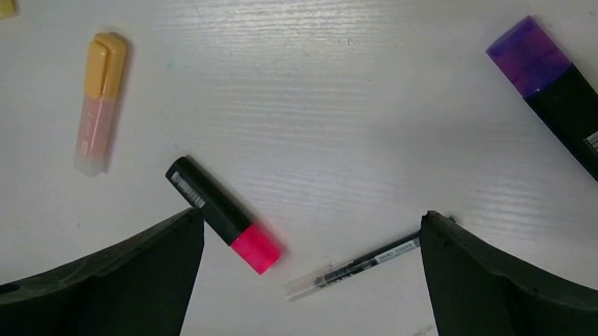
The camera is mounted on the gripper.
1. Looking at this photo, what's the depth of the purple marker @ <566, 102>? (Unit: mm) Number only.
203
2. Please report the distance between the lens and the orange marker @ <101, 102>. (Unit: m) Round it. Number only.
0.30
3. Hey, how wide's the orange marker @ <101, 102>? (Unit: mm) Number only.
24
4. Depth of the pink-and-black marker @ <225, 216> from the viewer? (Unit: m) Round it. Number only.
0.30
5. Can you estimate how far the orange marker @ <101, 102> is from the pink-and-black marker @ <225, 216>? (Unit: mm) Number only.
124
